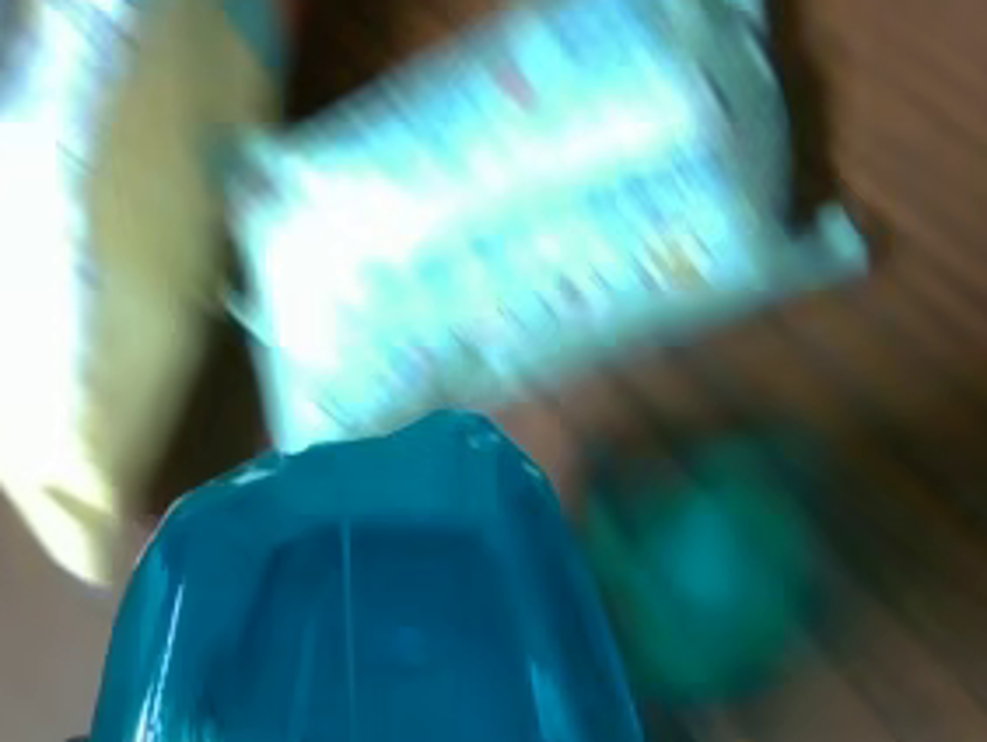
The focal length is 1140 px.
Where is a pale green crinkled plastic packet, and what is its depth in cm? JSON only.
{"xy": [519, 218], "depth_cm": 21.0}
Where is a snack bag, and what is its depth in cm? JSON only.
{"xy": [36, 274], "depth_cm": 23.6}
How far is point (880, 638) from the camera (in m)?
0.193
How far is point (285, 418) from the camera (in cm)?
24.4
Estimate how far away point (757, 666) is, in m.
0.203
